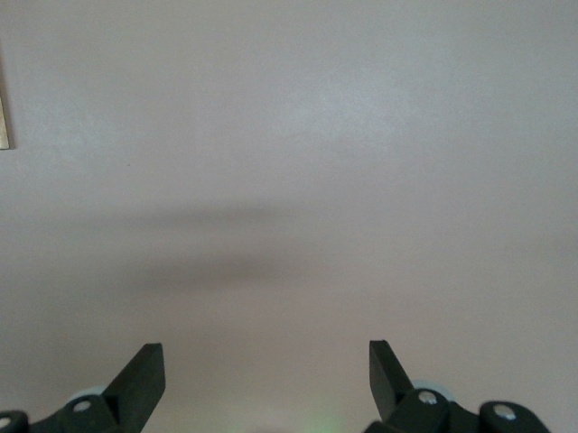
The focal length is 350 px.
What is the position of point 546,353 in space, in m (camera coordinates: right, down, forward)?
(0.460, 0.244, 0.623)

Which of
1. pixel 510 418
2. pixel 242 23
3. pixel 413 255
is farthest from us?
pixel 413 255

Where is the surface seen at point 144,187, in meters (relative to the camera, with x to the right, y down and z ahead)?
(-0.239, -0.050, 0.569)

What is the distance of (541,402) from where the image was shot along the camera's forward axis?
0.641m

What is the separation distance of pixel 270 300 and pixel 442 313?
11.86 inches

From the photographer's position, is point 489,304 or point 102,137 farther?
point 489,304

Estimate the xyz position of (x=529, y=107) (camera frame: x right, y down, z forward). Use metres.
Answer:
(0.376, -0.174, 0.546)

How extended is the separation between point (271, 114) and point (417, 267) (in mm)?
353

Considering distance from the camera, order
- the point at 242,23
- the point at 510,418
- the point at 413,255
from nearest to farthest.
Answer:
1. the point at 510,418
2. the point at 242,23
3. the point at 413,255

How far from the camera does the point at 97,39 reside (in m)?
0.527

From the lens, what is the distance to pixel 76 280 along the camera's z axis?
0.598 metres

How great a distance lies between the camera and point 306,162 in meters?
0.562

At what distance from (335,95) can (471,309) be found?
436 millimetres

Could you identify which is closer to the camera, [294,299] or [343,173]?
[343,173]

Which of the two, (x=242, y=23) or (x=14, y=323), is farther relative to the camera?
(x=14, y=323)

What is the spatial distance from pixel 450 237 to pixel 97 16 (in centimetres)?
65.6

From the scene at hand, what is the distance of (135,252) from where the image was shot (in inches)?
23.18

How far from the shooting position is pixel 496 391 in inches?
25.09

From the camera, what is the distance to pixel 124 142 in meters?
0.556

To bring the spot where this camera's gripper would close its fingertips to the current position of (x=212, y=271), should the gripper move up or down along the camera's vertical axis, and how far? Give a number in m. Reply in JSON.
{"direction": "down", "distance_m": 0.032}

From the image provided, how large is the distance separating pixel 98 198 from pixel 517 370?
0.792 metres

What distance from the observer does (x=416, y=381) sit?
0.628 meters

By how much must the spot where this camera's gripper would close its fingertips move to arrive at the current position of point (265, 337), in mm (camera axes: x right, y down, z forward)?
(-36, 153, 454)

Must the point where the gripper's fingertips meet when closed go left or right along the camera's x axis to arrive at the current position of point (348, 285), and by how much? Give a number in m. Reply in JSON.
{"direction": "right", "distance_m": 0.108}

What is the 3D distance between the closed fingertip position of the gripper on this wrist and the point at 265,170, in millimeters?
424

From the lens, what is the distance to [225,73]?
537 millimetres

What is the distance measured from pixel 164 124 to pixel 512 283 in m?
0.641
